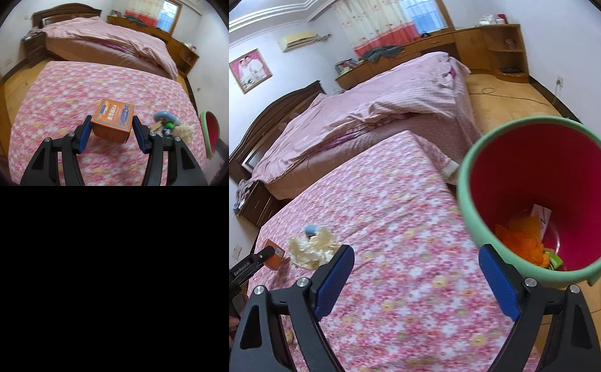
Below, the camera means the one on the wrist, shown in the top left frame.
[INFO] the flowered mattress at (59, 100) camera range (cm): 16.4
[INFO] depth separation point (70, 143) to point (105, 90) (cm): 14.6
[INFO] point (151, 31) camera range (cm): 207.3
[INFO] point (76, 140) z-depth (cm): 6.9
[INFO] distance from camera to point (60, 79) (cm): 20.2
